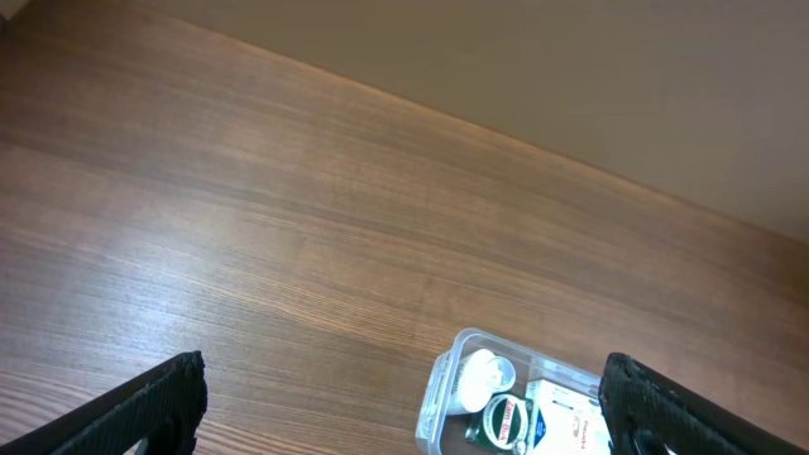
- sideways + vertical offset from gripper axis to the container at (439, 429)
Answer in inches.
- right 1.3 inches; down 11.1 inches
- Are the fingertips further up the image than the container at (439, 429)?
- yes
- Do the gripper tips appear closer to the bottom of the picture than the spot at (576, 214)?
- yes
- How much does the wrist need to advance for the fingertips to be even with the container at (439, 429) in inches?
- about 8.0 inches
